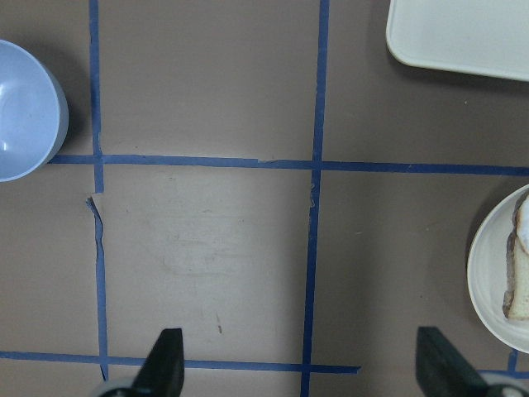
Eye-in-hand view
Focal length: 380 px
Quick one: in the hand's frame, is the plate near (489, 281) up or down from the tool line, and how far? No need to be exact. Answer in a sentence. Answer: The up/down offset of the plate near (489, 281) from the tool axis, in the gripper's frame, is 6 cm down.
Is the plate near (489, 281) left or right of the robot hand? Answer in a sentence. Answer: Horizontally, the plate near (489, 281) is offset from the gripper to the right.
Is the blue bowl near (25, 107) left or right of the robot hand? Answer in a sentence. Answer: Horizontally, the blue bowl near (25, 107) is offset from the gripper to the left.
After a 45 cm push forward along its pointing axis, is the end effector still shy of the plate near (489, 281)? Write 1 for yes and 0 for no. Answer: 0
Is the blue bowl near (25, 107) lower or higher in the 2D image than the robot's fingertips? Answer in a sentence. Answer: In the 2D image, the blue bowl near (25, 107) appears higher than the robot's fingertips.
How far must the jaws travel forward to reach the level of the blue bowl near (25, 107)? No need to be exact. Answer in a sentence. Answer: Looking down the gripper's axis, the fingertips are behind the blue bowl near (25, 107) by 27 cm.
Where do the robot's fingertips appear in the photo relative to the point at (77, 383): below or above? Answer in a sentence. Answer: In the photo, the robot's fingertips are above the point at (77, 383).
